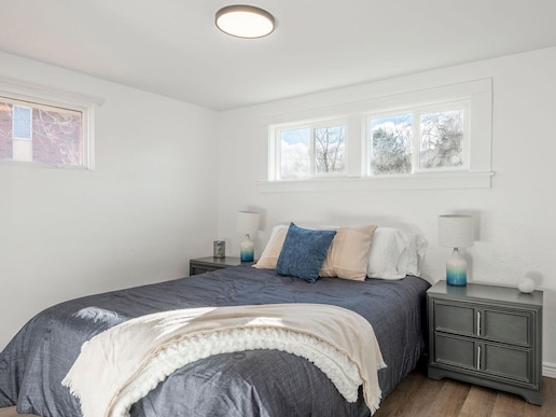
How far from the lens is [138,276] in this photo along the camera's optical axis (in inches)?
150

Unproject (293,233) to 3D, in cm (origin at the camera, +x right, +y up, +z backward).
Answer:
(13, -21, -330)

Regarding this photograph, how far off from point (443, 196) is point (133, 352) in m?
2.67

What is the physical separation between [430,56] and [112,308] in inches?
109

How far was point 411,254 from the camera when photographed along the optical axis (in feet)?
10.6

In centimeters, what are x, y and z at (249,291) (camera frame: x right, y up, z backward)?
(-19, -56, -265)

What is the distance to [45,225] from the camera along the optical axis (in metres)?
3.11

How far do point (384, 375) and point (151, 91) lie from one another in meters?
3.24

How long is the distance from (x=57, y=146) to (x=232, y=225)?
79.5 inches

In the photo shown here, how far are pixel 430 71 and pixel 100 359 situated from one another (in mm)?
3161

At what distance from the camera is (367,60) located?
3084 millimetres

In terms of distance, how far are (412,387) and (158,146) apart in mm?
3111

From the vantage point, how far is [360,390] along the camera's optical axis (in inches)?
72.6

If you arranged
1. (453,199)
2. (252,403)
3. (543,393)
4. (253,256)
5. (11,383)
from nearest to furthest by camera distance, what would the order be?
1. (252,403)
2. (11,383)
3. (543,393)
4. (453,199)
5. (253,256)

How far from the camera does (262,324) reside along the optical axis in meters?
1.69

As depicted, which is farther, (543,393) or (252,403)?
(543,393)

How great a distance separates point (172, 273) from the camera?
4186 millimetres

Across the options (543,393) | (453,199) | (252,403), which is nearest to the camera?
(252,403)

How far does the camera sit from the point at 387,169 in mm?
3641

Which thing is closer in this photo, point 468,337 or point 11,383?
point 11,383

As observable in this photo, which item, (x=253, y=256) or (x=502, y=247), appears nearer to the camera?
(x=502, y=247)

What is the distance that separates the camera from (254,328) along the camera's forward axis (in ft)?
5.47

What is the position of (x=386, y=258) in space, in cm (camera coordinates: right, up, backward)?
(83, -38, -309)
